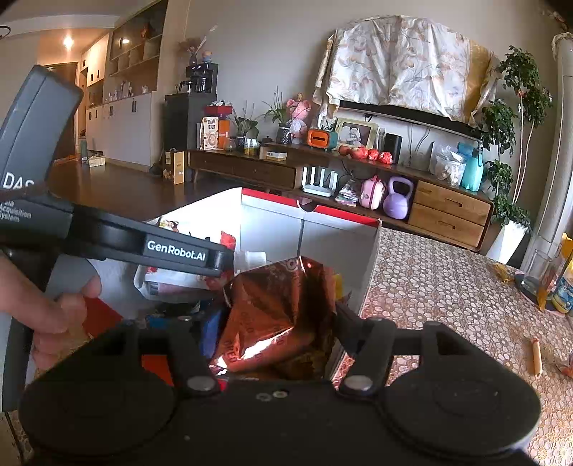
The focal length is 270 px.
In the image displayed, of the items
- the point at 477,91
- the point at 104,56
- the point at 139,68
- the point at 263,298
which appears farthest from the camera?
the point at 104,56

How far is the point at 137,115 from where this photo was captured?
2.542m

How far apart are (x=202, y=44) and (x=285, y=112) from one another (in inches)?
50.32

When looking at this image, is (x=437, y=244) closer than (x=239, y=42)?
Yes

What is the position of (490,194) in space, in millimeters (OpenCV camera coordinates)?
(1304, -317, 1274)

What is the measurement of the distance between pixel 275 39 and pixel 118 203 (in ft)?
6.220

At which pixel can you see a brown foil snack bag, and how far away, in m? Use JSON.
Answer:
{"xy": [282, 315], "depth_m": 0.121}

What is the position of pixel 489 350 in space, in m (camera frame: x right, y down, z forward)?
(0.273, 0.139, 0.253)

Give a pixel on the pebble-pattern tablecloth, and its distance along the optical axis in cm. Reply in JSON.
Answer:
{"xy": [447, 286], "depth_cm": 38.4}

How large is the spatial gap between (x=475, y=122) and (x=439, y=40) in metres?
0.579

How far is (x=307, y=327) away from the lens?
12.0 cm

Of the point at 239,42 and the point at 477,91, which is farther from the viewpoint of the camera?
the point at 239,42

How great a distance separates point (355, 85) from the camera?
1.579 meters

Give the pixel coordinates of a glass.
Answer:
[537,272]

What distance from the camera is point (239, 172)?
6.757ft

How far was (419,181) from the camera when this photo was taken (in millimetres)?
1382

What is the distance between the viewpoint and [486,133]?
3.734ft

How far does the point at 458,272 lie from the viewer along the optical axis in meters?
0.429

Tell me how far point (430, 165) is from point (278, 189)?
1.105 metres

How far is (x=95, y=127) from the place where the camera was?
3.206 m

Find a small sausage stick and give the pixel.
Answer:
(536, 354)
